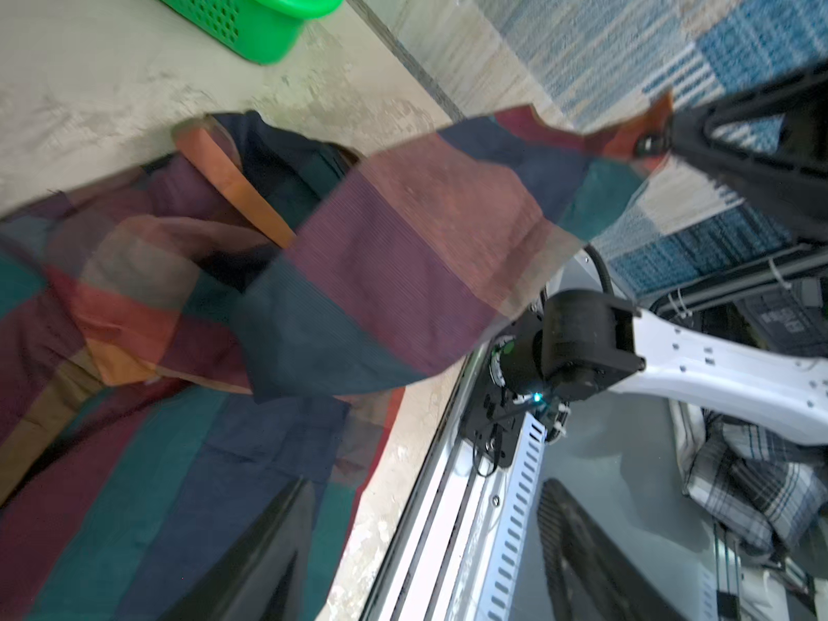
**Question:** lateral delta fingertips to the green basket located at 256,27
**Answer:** 14.5 cm to the left.

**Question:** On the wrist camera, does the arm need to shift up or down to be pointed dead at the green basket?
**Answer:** Up.

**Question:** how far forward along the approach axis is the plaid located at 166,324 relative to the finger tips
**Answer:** Approx. 12.5 cm.

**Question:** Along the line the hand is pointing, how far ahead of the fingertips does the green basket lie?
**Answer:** Approx. 32.0 cm.

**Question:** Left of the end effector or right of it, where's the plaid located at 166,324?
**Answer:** Left.

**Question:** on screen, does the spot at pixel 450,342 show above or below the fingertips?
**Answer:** Above.

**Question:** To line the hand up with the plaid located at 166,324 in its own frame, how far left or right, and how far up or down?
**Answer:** 15.5 cm to the left, 2.0 cm down.

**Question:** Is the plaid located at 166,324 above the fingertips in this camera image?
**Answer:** Yes.

